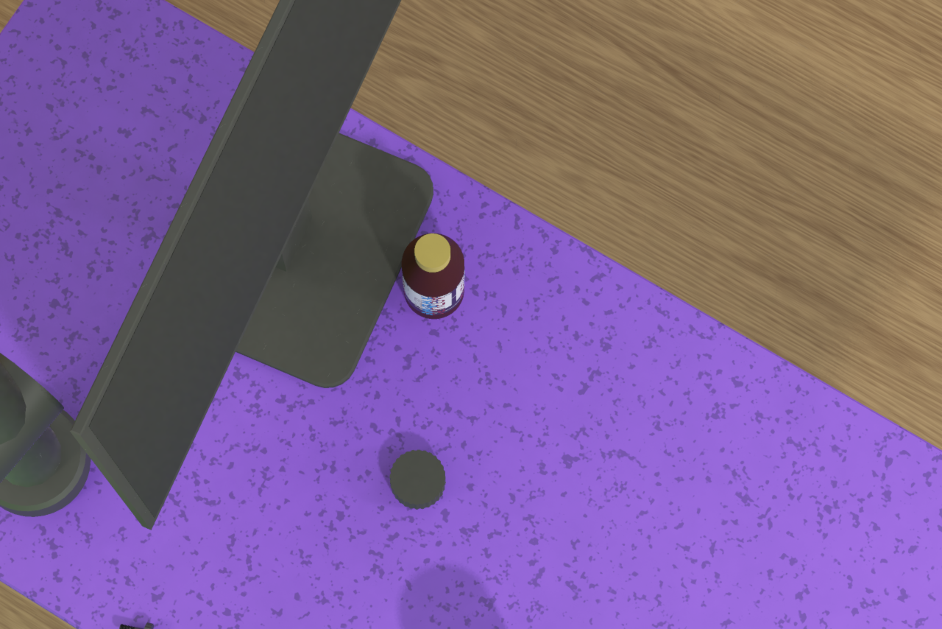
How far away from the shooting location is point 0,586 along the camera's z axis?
287.7 cm

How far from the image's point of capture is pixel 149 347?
5.292 ft

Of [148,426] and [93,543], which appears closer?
[148,426]

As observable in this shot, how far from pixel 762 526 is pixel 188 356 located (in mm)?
550

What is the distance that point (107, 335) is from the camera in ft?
6.698

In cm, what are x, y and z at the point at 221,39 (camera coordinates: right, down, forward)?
(-22.7, -25.1, 211.5)

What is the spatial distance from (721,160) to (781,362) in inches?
40.15

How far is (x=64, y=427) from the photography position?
6.509 ft

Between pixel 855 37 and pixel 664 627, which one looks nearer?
pixel 664 627

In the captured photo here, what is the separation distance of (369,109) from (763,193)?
52.7 centimetres

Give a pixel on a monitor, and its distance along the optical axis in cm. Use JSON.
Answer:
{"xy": [245, 243], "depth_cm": 178.3}

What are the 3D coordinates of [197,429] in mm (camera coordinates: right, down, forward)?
(-224, 94, 1897)

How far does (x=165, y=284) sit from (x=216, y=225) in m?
0.093

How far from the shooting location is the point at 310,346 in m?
2.030

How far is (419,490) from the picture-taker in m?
1.983

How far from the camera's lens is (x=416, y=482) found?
1.985m

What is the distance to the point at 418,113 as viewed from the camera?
9.979ft

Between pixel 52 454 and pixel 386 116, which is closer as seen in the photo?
pixel 52 454
